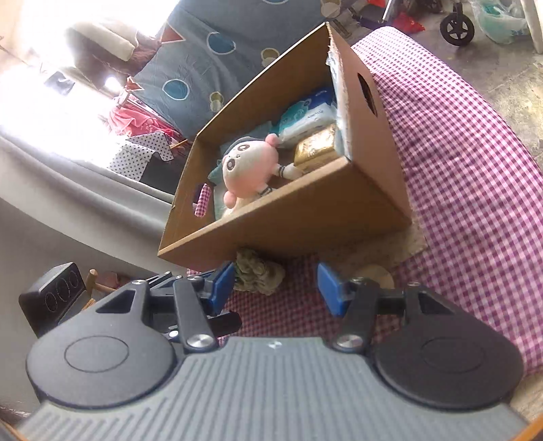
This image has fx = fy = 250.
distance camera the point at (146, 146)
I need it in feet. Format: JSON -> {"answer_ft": 5.6}
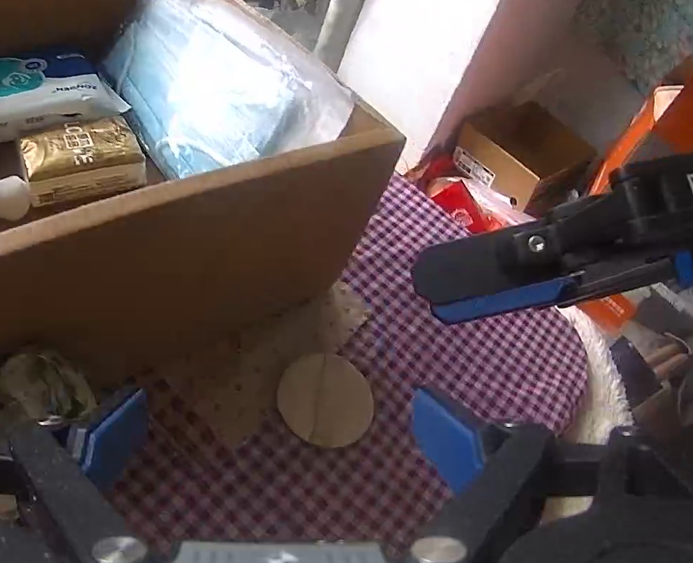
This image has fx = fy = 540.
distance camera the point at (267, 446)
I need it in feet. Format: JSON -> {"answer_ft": 0.8}
